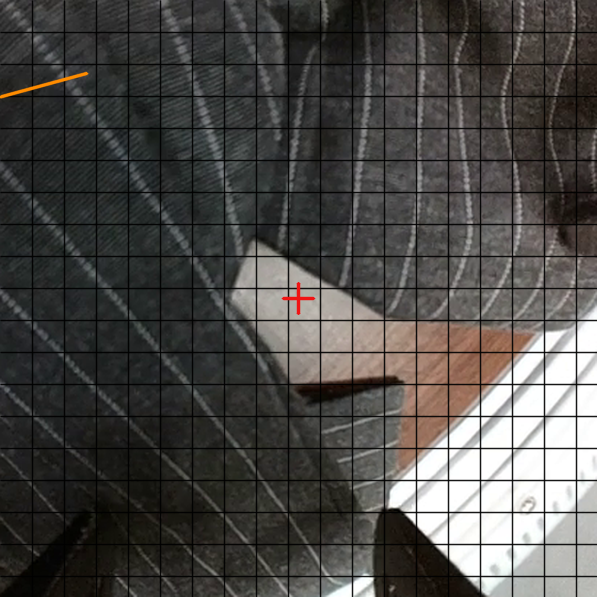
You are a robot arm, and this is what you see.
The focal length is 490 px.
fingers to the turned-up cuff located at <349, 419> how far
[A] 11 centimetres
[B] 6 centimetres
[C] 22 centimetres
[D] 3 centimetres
[B] 6 centimetres
